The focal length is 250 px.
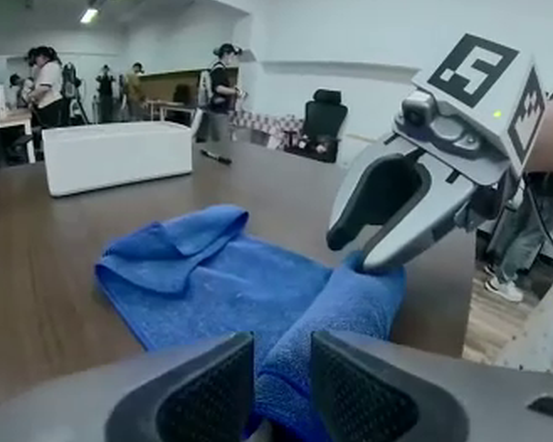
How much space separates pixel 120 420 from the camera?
46 millimetres

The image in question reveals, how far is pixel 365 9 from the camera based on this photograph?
2.059 meters

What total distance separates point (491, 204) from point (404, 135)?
0.288 feet

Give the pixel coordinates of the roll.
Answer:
(301, 352)

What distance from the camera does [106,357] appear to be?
0.129 meters

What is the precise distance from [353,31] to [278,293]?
3.015 meters

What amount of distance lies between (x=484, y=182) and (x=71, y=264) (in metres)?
0.336

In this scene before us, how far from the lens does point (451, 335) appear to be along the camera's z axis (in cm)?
16.9

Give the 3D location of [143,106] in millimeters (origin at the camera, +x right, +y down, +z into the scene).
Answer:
(-2631, -2238, 4414)

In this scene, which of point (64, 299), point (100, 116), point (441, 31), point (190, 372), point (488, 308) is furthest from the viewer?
point (100, 116)

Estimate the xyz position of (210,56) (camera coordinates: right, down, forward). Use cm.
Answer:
(-103.4, -256.6, 346.1)

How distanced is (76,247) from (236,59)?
3.852m

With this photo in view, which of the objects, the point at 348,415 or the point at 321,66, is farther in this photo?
the point at 321,66

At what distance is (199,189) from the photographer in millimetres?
409

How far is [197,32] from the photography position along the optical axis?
3.480 metres

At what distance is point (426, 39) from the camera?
184.6 centimetres

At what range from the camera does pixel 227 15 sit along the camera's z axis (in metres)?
3.032
